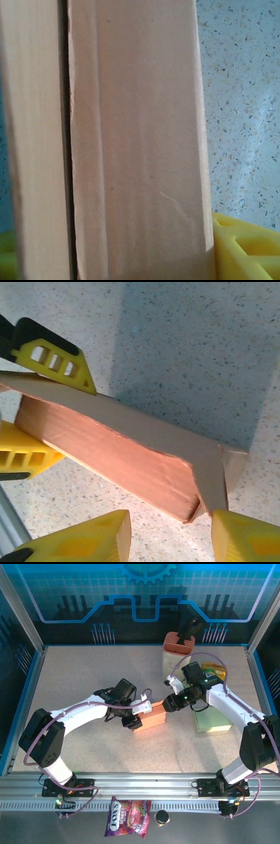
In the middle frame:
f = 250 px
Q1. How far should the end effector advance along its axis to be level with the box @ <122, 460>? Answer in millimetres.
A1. Looks like 50 millimetres.

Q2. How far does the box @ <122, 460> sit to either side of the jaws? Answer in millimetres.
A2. Around 27 millimetres left.

